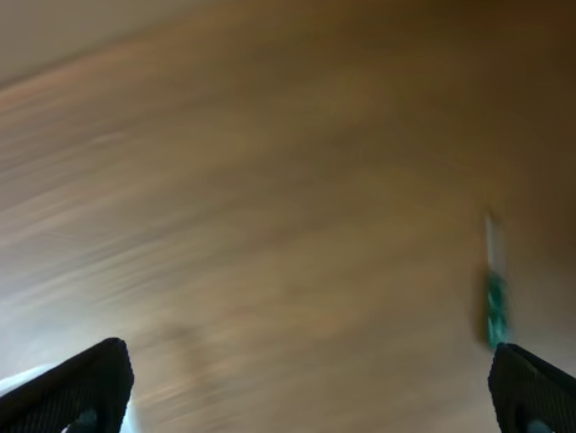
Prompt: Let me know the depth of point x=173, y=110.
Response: Point x=173, y=110 sits about 17.4 inches away.

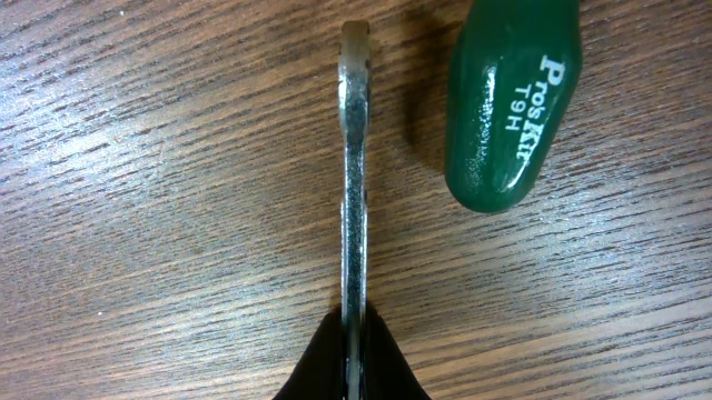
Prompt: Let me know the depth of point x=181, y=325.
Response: Point x=181, y=325 sits about 3.9 inches away.

